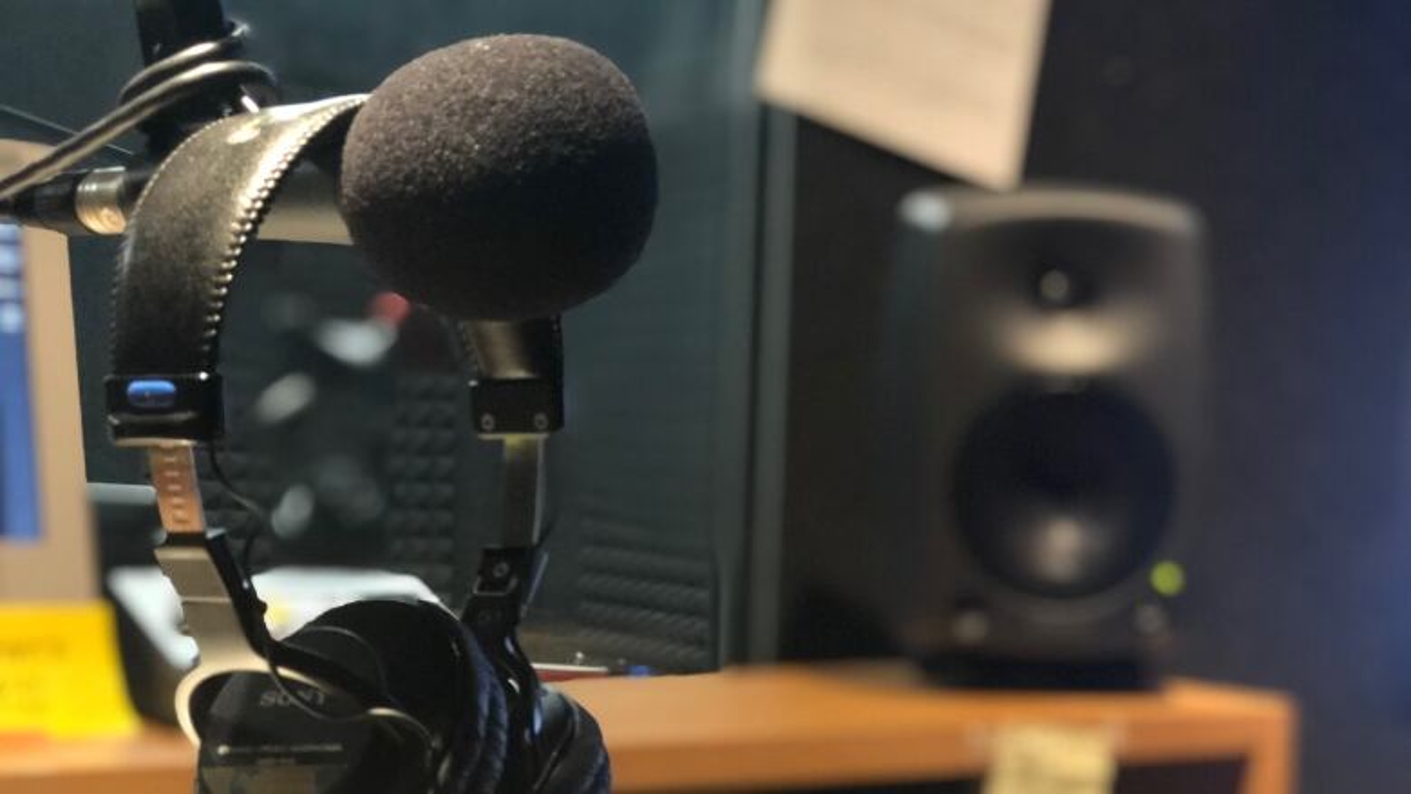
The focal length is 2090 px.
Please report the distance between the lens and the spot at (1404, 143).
Around 156.0 centimetres.
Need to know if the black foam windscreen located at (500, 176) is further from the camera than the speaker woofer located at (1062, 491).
Nope.
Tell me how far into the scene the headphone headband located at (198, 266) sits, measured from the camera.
Roughly 57.6 centimetres.
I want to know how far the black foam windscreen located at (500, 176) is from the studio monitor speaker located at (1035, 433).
66.4 centimetres
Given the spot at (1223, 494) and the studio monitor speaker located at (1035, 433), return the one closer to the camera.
The studio monitor speaker located at (1035, 433) is nearer.
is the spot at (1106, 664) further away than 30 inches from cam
Yep.
